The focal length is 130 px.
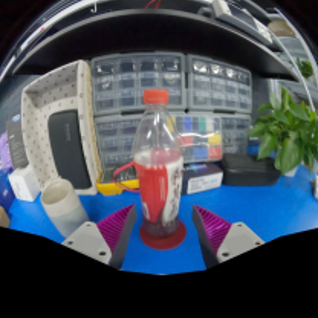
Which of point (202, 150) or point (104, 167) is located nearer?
point (202, 150)

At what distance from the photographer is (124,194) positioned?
0.33 meters

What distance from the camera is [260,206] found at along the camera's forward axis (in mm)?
240

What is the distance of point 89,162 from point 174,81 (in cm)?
31.7

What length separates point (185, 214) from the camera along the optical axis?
26.4 centimetres

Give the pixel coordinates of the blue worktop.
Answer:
(274,205)

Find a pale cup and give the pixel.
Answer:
(63, 206)

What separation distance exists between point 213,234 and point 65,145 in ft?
1.11

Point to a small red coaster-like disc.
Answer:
(162, 237)

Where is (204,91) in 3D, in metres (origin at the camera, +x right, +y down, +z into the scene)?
(0.137, -0.207, 0.353)

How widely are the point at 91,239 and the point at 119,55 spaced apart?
15.99 inches

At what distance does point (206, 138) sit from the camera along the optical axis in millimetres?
355

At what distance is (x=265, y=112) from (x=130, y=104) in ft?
2.46

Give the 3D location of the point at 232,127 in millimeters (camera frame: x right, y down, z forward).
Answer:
(264, -110, 414)

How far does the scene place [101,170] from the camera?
0.38 meters

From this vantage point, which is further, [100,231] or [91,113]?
[91,113]

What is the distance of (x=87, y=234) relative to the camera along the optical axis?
0.08 m

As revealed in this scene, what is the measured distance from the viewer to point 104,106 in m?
0.33

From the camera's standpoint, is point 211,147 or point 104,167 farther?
point 104,167

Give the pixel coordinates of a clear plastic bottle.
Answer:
[158, 164]

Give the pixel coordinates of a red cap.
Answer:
(155, 97)

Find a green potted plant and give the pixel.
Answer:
(294, 132)

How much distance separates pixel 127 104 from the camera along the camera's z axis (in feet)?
1.12
